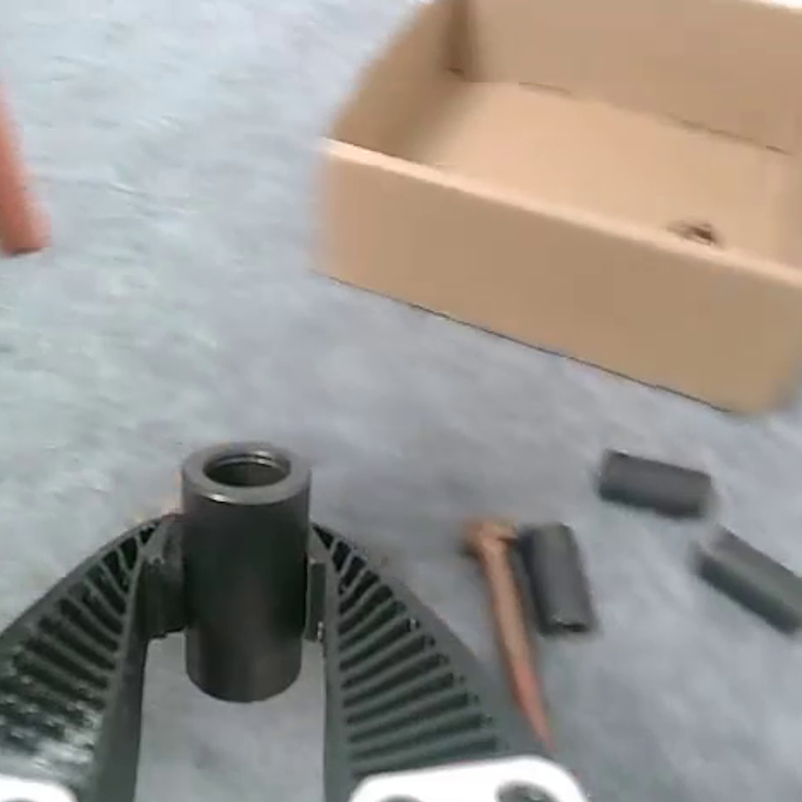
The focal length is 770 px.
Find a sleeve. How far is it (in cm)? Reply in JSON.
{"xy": [243, 557], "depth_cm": 11.5}
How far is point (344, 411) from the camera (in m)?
0.309
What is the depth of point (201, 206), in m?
0.383
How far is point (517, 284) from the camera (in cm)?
30.4
